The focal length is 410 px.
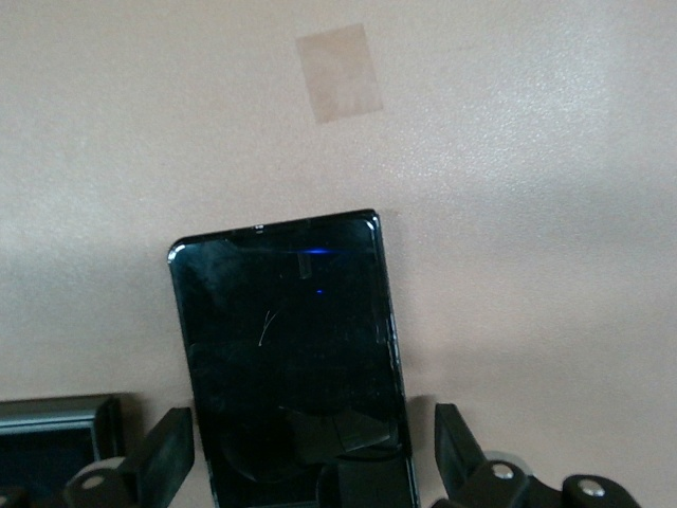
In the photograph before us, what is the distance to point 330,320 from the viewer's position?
0.442ft

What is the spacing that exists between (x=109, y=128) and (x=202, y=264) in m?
0.056

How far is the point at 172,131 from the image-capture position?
137mm

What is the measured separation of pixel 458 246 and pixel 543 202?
0.034 m

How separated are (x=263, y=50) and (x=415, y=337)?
112 millimetres

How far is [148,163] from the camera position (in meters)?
0.138

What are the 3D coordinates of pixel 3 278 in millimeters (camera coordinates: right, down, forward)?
(-116, 7, 140)

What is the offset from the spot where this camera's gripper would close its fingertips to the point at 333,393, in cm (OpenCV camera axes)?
(0.8, -1.7, -2.7)

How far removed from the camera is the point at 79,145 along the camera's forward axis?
0.136 metres

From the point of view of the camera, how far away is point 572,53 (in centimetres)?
14.1

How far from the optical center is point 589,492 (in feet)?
0.306

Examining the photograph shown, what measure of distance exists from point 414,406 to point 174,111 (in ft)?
0.440

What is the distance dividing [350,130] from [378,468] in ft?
0.381

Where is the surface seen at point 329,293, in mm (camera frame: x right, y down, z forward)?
(-4, 11, 134)

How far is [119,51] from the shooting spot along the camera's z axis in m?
0.133

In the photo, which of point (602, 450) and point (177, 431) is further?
point (602, 450)

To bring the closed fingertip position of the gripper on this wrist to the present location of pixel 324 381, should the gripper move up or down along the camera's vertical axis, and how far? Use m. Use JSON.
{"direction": "up", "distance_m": 0.021}

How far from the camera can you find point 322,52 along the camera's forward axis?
13.7 cm

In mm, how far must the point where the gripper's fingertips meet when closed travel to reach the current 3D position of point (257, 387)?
38

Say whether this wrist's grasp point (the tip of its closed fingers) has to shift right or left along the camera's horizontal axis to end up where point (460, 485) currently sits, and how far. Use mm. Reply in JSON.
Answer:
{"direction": "right", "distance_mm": 44}

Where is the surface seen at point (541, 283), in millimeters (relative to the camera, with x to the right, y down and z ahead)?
(73, 9, 149)

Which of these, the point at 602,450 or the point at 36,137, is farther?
the point at 602,450

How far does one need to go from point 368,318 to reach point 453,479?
0.055 metres

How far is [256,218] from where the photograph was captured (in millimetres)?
142
